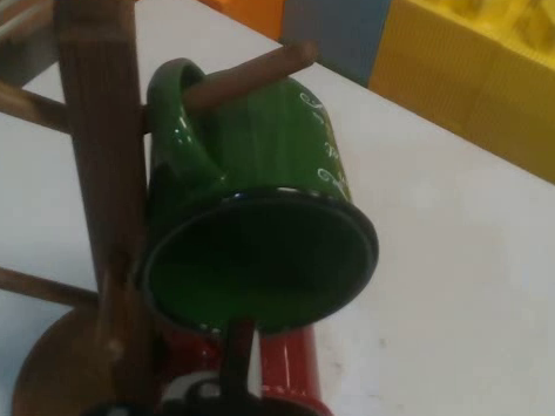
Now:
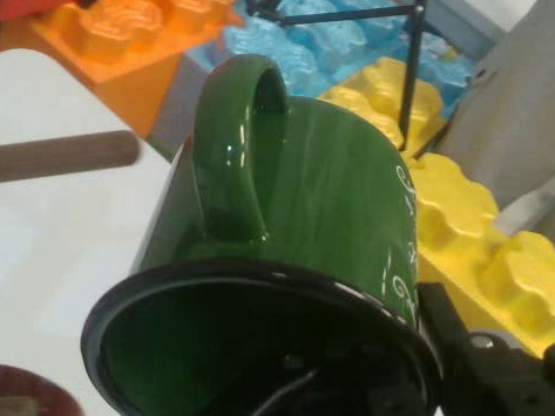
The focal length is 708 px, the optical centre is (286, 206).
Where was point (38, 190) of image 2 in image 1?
hidden
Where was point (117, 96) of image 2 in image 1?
[243, 10]
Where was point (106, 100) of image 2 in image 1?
[234, 17]
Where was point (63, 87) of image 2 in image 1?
[199, 16]
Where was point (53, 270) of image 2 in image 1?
hidden
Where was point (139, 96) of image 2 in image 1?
[261, 4]
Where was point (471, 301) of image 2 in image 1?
out of view
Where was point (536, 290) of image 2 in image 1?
out of view
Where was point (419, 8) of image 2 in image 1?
out of view
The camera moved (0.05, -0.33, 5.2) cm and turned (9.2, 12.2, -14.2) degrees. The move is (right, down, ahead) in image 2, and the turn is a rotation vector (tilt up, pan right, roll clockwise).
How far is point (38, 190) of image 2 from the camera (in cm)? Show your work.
Match in image 1: hidden, so can't triangulate
Depth by eye ≈ 53.0 cm
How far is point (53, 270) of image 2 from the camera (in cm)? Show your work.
Match in image 1: hidden, so can't triangulate
Depth by eye ≈ 49.1 cm
